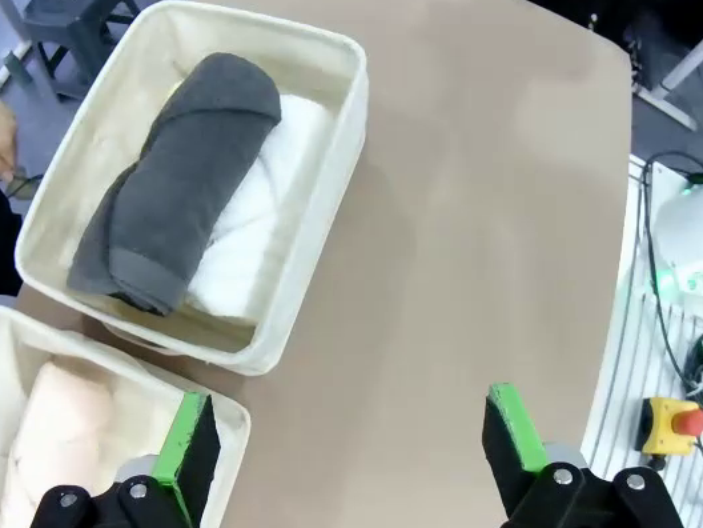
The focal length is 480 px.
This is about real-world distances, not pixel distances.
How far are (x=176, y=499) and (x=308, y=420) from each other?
0.34 metres

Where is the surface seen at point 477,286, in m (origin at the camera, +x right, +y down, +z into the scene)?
(0.118, 0.021, 0.444)

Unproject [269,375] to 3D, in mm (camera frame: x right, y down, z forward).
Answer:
(-74, 101, 427)

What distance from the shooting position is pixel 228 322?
1.185ft

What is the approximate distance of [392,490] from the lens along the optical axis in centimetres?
40.7

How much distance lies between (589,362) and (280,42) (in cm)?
41.4

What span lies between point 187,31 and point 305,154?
17.3cm

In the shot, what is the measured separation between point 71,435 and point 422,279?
1.110 feet

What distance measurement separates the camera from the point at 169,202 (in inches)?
11.94

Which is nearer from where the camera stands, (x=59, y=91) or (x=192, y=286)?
(x=192, y=286)

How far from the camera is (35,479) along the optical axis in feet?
0.99

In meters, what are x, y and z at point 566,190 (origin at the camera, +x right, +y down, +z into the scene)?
(0.223, -0.077, 0.464)

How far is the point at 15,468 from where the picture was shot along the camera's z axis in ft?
1.00

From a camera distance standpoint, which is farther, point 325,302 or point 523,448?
point 325,302

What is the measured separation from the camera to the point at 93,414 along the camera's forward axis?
0.34 meters

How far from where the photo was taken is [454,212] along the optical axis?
1.501 feet

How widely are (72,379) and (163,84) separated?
27.8 cm

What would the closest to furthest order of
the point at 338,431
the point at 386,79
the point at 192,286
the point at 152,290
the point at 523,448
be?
the point at 523,448 → the point at 152,290 → the point at 192,286 → the point at 338,431 → the point at 386,79

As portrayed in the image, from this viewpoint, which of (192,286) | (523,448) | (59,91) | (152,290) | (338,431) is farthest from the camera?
(59,91)

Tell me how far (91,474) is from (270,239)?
0.25 m

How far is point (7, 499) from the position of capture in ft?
0.99

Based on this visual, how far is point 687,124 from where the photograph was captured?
4.530 ft

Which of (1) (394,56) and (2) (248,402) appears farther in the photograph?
(1) (394,56)
